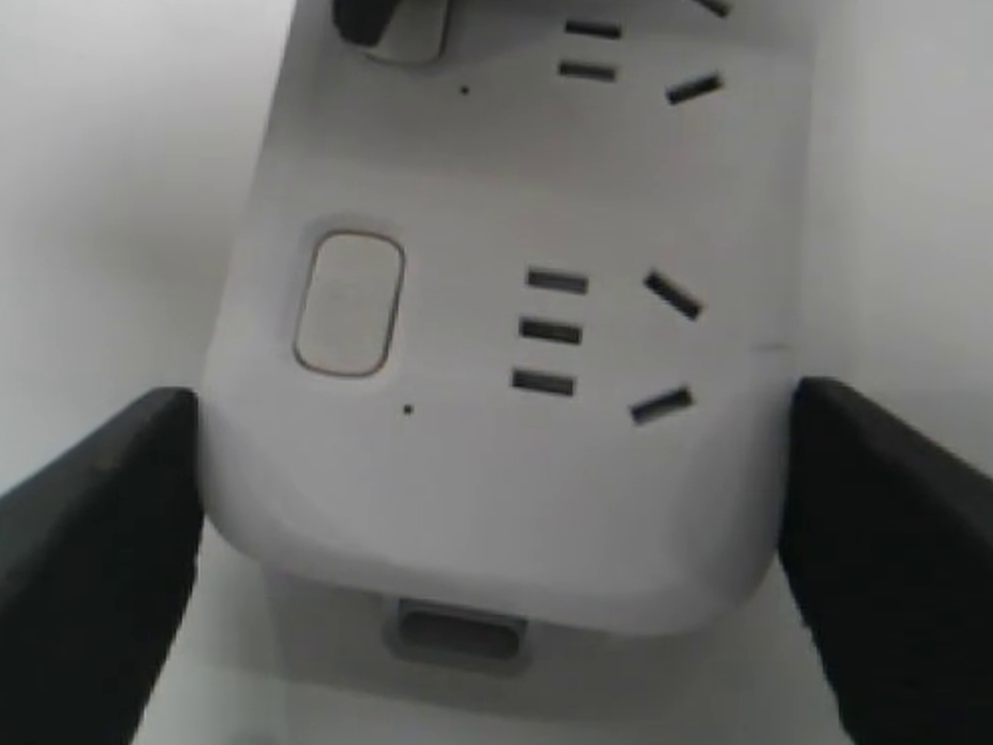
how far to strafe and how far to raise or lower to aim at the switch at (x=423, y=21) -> 1.0cm left, 5.2cm up
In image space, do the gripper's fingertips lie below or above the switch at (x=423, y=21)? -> below
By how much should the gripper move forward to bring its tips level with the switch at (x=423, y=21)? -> 3.2cm
